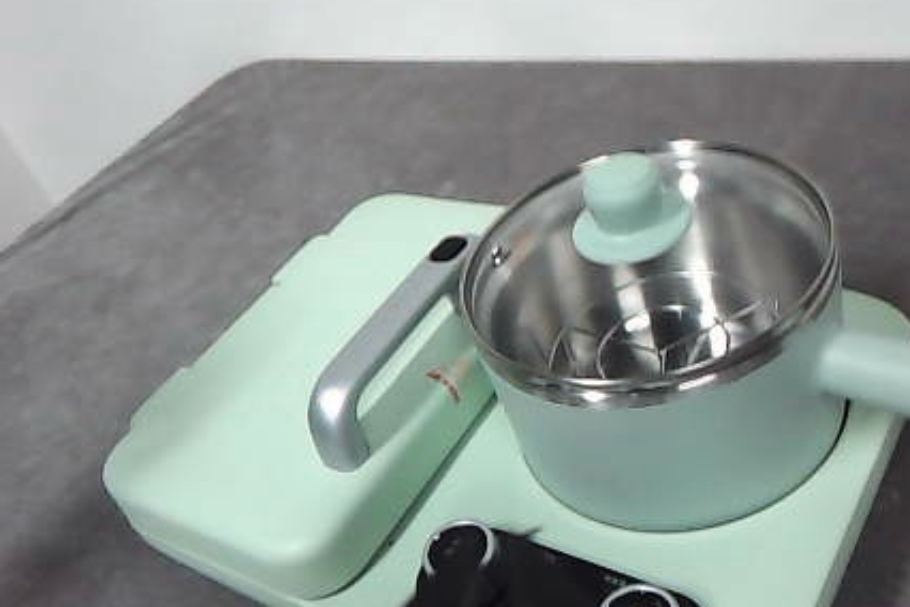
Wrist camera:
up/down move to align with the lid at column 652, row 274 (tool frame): 0.05 m down
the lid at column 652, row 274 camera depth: 0.40 m
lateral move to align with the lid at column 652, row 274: 0.07 m to the right
